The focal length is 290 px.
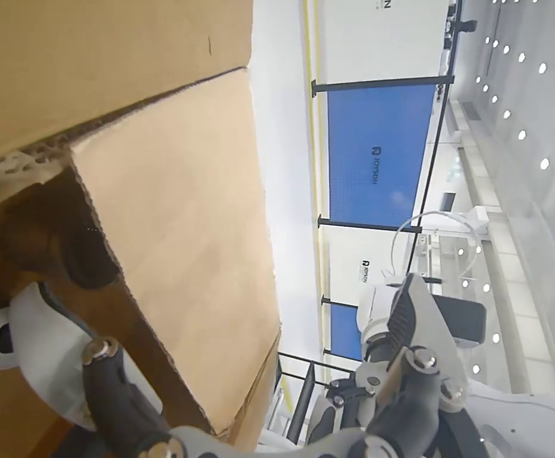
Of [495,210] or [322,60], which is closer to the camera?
[322,60]

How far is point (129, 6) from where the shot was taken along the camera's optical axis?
0.07 m

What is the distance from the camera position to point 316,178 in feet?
10.66

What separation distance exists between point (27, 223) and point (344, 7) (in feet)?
9.21

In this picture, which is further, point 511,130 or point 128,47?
point 511,130

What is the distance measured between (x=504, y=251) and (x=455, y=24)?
5016mm

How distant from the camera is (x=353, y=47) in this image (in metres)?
2.46

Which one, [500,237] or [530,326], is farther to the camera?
[500,237]

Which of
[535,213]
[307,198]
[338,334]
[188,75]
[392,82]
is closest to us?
[188,75]

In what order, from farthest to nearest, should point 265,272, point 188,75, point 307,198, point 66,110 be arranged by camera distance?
1. point 307,198
2. point 265,272
3. point 188,75
4. point 66,110

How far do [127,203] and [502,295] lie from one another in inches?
267.36

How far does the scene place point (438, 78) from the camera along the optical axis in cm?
234.0

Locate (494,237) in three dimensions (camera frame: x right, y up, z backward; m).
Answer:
(4.341, -0.147, -5.681)

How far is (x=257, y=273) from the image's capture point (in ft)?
0.69

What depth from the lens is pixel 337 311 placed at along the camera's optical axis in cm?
396.1

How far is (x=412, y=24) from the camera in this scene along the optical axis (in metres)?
2.21

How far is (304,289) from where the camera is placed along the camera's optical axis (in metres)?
3.30

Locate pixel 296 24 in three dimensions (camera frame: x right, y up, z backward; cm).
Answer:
(14.7, 157.9, -235.6)

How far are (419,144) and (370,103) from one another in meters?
0.57

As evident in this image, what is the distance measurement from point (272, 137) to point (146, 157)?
222.5 cm

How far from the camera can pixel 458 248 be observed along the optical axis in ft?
20.05

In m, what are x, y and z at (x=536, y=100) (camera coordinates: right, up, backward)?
(5.081, 2.548, -5.698)

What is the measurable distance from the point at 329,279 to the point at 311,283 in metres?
0.57
